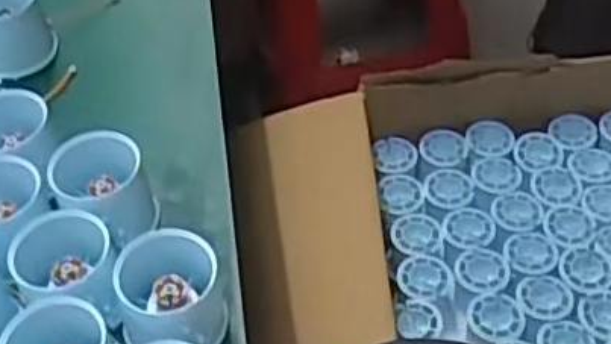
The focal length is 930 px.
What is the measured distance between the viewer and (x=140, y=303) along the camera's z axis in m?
0.51

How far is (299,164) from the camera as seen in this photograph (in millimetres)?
1011

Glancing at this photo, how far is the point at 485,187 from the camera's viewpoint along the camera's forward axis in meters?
1.07

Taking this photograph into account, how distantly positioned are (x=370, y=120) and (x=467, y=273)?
22.2 cm

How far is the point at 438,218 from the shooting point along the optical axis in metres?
1.04

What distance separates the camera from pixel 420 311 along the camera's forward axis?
0.96 m

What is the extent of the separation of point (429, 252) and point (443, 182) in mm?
107

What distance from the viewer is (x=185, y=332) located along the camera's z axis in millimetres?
472

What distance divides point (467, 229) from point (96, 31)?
1.603 ft

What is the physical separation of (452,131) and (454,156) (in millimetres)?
38

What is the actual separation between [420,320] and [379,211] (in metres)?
0.13

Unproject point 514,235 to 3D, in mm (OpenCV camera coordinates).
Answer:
(227, 69, 1012)

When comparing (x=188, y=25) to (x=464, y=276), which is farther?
(x=464, y=276)

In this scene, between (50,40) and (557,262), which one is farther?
(557,262)

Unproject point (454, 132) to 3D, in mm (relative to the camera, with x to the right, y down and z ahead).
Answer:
(181, -48, 1129)

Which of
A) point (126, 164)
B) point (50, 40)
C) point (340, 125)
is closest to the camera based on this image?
point (126, 164)

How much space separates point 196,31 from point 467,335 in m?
0.43

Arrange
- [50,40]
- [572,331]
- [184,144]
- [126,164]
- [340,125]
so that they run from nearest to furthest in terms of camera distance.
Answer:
[126,164]
[184,144]
[50,40]
[572,331]
[340,125]

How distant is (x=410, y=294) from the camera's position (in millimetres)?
973

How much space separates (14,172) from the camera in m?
0.54

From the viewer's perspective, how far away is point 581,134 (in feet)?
3.68

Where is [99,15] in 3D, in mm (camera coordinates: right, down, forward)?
(-158, -120, 715)
